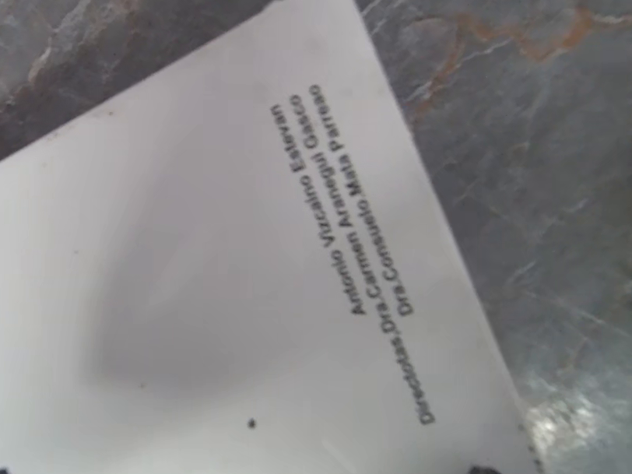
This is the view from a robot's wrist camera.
1. what depth is point column 135, row 101 at
Measure in inches.
4.1
2. Report the depth value at point column 282, row 44. Measure in inches.
3.9
3. Checking: how far is point column 170, row 326 from my camera right now in inches?
4.3
4. distance from point column 335, row 152 to point column 259, row 335 in inches?
1.5
5. From point column 377, row 360, how far is point column 135, row 101 in inches?
2.7
6. Are the camera and point column 114, row 251 separated by more than 2 in?
yes
7. Give me the direct distance from point column 114, row 251 to point column 170, row 326. Measure in inches.
0.8
